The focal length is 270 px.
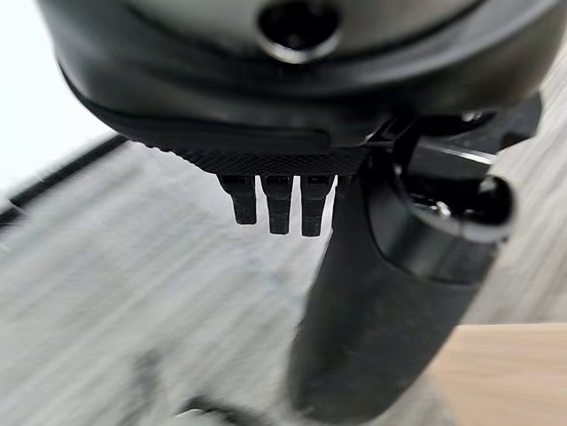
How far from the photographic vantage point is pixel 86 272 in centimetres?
55.7

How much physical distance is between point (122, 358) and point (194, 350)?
13.9cm

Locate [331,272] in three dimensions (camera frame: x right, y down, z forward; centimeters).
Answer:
(1.1, 1.6, 8.6)

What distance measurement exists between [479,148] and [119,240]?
2.213ft

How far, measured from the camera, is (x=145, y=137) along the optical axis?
0.07 metres

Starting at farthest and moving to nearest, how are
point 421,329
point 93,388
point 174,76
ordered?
point 93,388, point 421,329, point 174,76

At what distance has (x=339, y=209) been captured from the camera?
0.261 feet

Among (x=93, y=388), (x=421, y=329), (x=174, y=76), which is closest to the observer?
(x=174, y=76)

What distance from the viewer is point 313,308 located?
0.318ft

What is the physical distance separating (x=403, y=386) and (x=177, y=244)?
0.58 meters

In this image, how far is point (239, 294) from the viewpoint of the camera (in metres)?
0.57

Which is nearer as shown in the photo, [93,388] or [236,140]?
[236,140]

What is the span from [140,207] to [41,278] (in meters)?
0.23

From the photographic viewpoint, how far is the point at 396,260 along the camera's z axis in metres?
0.07

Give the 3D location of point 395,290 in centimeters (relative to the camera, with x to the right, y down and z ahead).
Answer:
(2.6, 1.8, 7.0)

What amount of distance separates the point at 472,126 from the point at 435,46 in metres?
0.02

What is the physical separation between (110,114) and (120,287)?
61.9cm

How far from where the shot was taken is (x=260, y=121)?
2.30 inches

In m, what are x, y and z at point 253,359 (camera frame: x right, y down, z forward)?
(-0.085, 0.273, 0.540)

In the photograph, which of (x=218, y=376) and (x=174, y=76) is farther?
(x=218, y=376)

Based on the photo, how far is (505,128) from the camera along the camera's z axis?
0.203 ft

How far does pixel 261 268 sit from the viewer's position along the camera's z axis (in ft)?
1.93

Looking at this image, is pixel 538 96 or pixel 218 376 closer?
pixel 538 96
